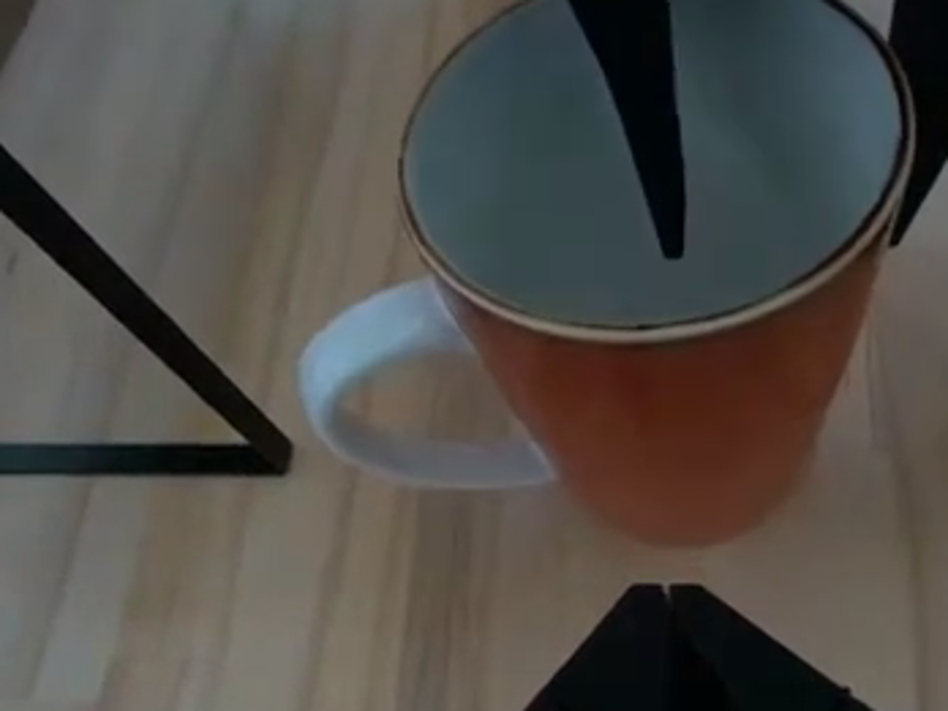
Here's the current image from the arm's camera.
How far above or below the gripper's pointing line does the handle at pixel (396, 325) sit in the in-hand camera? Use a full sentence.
To line the gripper up with the handle at pixel (396, 325) in its own frame, it must move 2.5cm up.
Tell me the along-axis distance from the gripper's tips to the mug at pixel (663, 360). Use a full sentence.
Moving straight along its axis, the tool tip reaches the level of the mug at pixel (663, 360) after 4.9cm.
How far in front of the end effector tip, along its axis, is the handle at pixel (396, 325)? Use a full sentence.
In the gripper's forward direction, the gap from the tips to the handle at pixel (396, 325) measures 7.5cm.
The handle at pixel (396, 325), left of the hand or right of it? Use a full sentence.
With the gripper as reference, the handle at pixel (396, 325) sits to the left.
